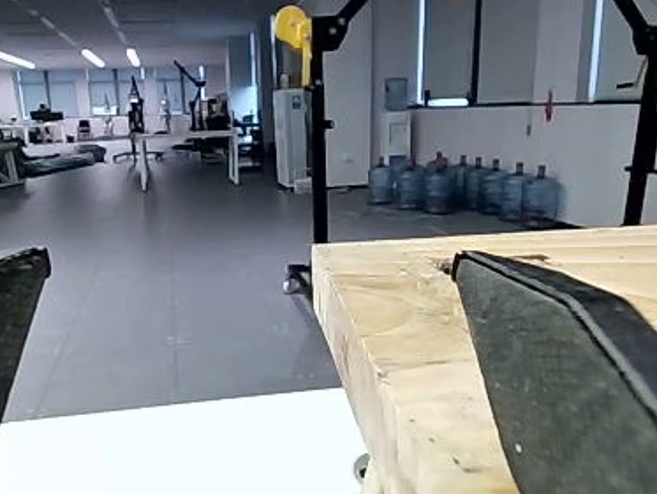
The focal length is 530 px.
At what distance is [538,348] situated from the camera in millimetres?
77

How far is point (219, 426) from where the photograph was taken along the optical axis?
44.8 cm

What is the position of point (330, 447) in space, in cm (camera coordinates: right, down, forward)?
(0.0, 15.5, 42.8)

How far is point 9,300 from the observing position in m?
0.080

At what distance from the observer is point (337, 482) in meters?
0.394

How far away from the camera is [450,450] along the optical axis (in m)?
0.112

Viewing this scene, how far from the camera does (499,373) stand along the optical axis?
3.40 inches

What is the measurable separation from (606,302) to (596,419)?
15mm

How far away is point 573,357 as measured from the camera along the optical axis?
0.070 meters

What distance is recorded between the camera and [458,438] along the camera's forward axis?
11.6 centimetres

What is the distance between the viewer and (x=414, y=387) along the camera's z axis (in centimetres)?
13.6

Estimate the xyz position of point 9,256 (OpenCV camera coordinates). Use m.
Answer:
(-0.052, 0.002, 0.082)

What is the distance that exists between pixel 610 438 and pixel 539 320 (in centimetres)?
1.7

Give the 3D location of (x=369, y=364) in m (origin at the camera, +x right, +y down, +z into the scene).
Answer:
(0.011, 0.032, 0.151)
